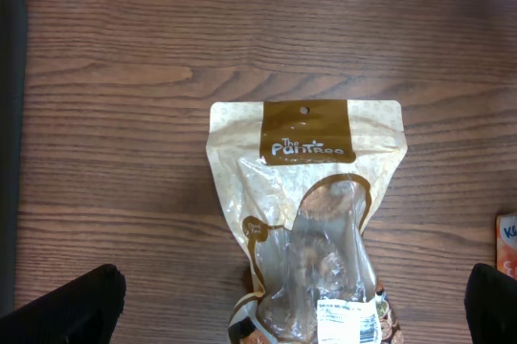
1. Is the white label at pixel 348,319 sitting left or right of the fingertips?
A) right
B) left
A) right
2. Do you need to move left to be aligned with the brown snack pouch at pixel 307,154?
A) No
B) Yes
A) No
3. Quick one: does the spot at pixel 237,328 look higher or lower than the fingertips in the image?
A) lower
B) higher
A) lower
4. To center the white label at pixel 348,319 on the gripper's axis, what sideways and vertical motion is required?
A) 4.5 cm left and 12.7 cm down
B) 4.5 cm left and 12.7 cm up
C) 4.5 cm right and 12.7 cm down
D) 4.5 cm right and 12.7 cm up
C) 4.5 cm right and 12.7 cm down
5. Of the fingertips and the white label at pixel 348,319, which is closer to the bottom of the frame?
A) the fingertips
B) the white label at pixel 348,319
B) the white label at pixel 348,319
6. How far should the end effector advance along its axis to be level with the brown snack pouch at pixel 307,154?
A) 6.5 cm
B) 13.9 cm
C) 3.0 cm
B) 13.9 cm
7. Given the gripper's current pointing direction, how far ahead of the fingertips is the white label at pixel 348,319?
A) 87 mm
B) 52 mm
A) 87 mm
